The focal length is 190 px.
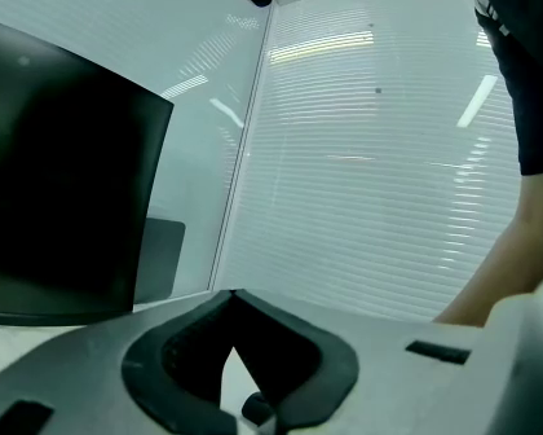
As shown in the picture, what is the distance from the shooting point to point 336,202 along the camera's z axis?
2.016 ft

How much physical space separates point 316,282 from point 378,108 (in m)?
0.595

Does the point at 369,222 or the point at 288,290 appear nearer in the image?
the point at 369,222

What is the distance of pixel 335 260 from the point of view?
0.605 meters

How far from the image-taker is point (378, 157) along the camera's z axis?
570 millimetres

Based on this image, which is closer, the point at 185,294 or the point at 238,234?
the point at 185,294

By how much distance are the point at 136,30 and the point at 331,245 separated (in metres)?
0.817

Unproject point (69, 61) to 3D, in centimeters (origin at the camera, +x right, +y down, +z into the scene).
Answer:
(-24.1, -19.3, 11.3)

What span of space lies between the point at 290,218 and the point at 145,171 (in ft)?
1.634

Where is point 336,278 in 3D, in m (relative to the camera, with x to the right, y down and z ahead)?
(0.202, 0.188, 0.598)

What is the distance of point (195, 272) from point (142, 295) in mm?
237

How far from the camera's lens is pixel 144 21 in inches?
11.19

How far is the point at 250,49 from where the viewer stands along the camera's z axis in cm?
69.3

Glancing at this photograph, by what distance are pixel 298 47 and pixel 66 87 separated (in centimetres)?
89.1

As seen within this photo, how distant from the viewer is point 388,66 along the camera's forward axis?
545 mm

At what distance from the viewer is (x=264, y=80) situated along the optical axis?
74.2cm

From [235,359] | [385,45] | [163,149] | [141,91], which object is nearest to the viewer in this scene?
[141,91]

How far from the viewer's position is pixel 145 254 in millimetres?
420

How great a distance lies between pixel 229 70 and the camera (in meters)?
0.610

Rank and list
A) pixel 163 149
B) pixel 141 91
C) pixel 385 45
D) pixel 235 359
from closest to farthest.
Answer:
1. pixel 141 91
2. pixel 235 359
3. pixel 163 149
4. pixel 385 45

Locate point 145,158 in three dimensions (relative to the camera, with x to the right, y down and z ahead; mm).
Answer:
(-188, -88, 244)

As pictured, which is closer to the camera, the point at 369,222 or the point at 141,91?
the point at 141,91

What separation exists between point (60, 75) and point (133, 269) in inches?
11.75
